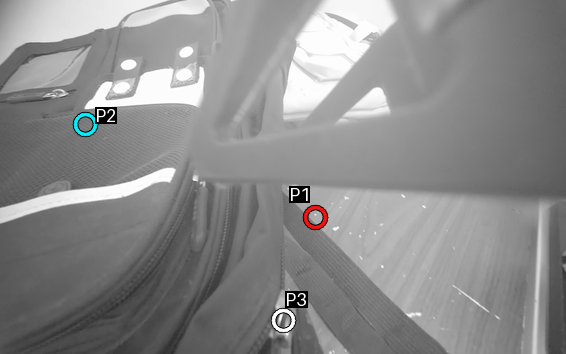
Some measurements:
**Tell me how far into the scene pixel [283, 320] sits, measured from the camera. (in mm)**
75 mm.

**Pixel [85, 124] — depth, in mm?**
150 mm.

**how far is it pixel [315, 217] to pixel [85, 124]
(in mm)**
206 mm.

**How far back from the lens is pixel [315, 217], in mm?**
202 mm.

